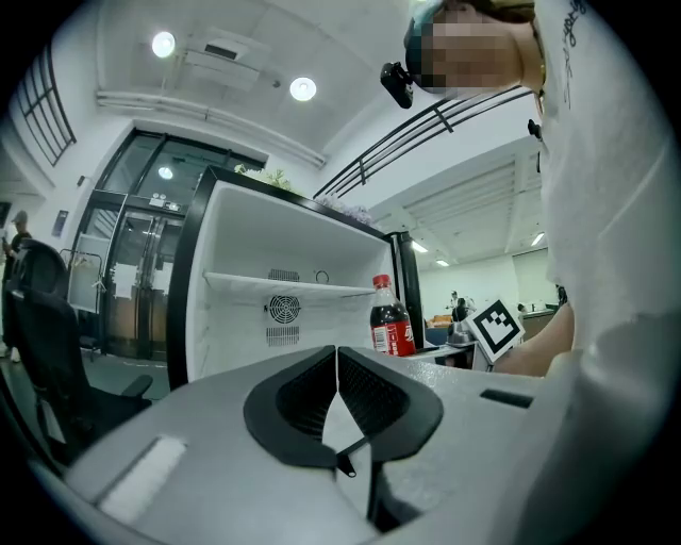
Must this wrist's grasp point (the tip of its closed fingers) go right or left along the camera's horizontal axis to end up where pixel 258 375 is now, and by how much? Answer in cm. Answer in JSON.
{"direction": "left", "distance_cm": 4.8}

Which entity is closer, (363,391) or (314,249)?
(363,391)

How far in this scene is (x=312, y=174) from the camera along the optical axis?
12.495ft

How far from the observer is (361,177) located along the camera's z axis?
2.551 meters

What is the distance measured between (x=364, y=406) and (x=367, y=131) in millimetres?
4033

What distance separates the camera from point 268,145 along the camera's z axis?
3.098 m

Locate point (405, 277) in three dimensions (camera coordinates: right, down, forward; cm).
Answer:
(15.8, 1.7, 35.8)

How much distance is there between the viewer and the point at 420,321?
0.331 m

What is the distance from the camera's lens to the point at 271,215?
0.245 m

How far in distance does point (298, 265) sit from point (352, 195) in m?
2.591

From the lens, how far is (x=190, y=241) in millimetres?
138

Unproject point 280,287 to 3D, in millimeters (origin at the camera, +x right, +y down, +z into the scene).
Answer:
(-103, 32, 274)

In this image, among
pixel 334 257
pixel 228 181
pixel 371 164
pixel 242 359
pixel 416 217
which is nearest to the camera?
pixel 228 181

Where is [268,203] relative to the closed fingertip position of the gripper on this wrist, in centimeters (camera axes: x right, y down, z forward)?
(-11.3, -15.3, 11.0)

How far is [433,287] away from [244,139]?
6.867m

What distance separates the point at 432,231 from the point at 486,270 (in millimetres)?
2916

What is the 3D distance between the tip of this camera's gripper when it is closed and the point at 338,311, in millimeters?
388

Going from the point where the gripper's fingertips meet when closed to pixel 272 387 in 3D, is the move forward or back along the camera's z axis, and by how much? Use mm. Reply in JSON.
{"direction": "back", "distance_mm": 53}

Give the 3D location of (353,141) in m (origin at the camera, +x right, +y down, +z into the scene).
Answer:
(0.342, -2.894, 3.021)

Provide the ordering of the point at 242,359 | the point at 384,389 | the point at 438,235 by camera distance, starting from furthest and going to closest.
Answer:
the point at 438,235 → the point at 242,359 → the point at 384,389

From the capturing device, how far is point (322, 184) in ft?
11.747

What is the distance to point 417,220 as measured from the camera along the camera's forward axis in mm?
2816

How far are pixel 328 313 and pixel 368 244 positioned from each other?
238 mm

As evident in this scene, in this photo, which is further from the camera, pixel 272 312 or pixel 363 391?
pixel 272 312

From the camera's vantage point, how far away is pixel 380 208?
2.236 metres

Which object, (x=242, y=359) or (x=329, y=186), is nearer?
(x=242, y=359)

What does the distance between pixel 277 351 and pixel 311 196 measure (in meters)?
3.920
